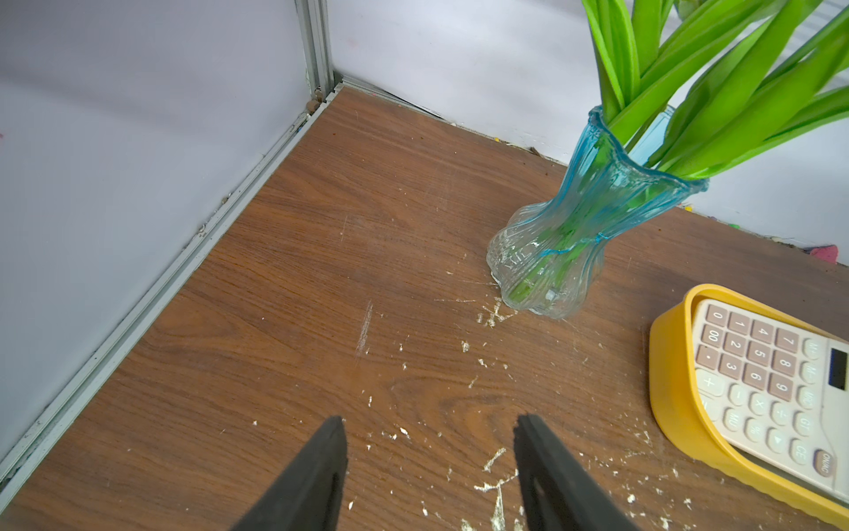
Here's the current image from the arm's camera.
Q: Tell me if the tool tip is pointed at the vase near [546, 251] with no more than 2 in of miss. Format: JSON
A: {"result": false}
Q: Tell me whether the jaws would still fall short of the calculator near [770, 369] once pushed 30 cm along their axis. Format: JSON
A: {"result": false}
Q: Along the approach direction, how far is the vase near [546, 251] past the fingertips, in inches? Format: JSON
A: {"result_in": 7.3}
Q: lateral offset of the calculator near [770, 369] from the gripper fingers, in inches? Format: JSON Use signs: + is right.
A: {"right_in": 12.9}
